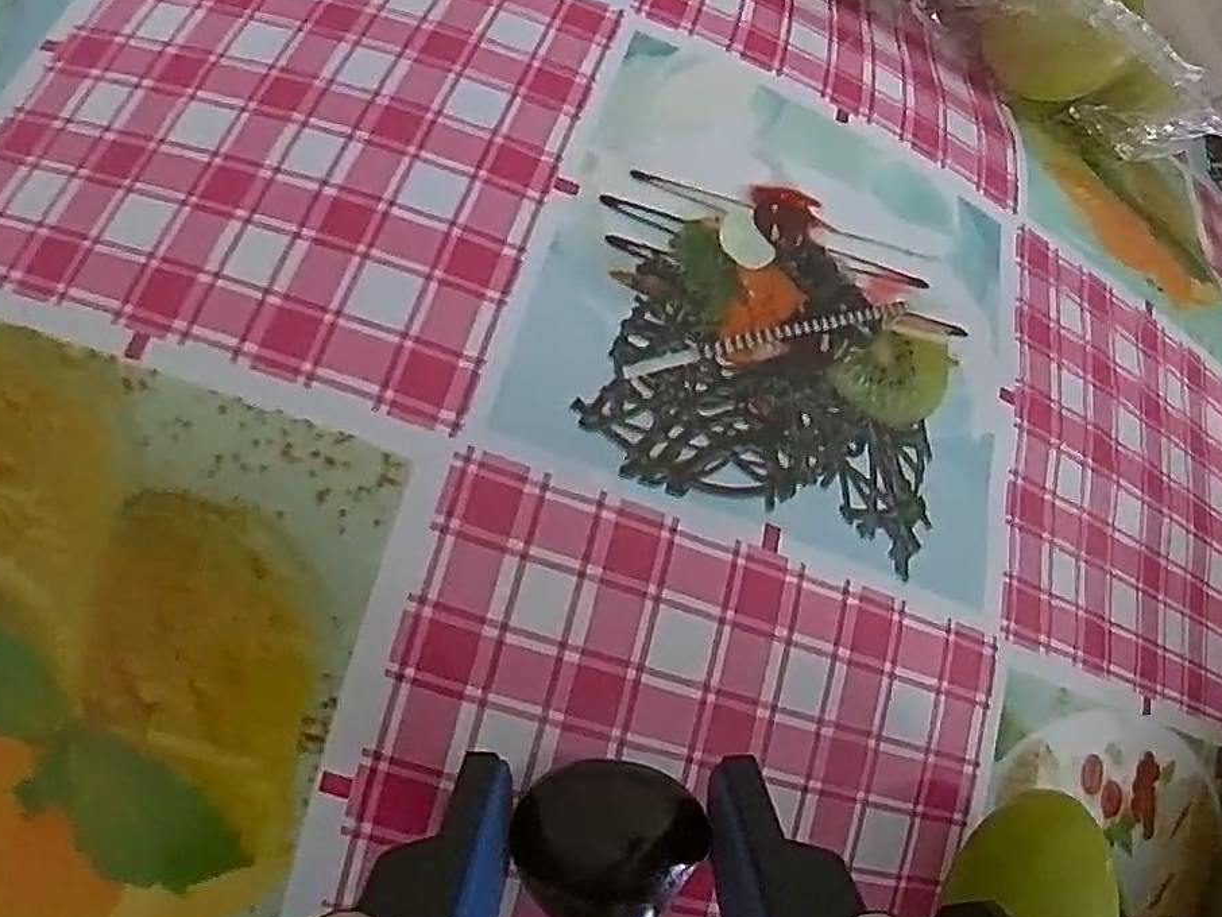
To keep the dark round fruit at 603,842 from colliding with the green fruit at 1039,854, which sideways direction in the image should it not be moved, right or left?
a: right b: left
a
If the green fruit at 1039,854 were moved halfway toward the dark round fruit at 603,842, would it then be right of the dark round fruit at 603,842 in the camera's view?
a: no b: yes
b
